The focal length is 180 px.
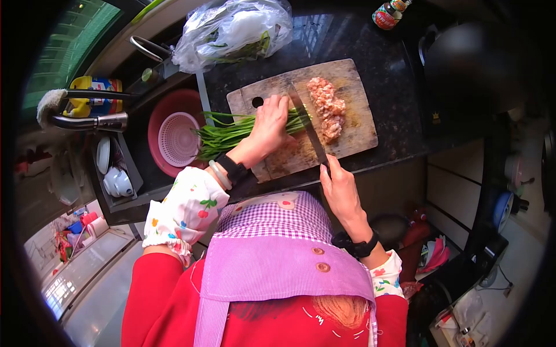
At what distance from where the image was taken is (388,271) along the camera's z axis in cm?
27.1

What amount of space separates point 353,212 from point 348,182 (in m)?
0.056

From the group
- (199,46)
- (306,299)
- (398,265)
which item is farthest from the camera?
(199,46)

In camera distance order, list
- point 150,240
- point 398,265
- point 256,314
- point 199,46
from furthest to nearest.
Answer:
point 199,46 > point 398,265 > point 150,240 > point 256,314

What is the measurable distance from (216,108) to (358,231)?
44.6 cm

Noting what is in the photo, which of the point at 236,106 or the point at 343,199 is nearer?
the point at 343,199

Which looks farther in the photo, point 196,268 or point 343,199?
point 343,199

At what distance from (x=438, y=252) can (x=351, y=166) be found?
3.396 ft

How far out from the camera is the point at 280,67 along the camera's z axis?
15.99 inches

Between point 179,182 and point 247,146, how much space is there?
5.40 inches

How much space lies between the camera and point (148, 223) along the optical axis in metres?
0.206

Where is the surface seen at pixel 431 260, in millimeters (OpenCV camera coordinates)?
(965, 580, 759)

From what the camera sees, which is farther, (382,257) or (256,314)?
(382,257)

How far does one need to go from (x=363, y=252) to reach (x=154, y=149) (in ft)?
2.490

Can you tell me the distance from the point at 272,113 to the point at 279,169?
156 millimetres

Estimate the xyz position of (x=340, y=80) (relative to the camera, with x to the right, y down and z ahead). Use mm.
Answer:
(139, -233, 391)

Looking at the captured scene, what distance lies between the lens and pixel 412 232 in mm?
998

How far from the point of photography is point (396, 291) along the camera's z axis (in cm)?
24.0

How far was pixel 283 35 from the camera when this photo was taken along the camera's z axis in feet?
1.023

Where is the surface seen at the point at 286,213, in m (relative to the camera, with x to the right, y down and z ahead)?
(0.001, 0.084, 0.362)

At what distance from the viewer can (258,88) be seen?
400 mm

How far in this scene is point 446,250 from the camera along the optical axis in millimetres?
727

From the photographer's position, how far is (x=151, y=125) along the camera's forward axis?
1.719 feet
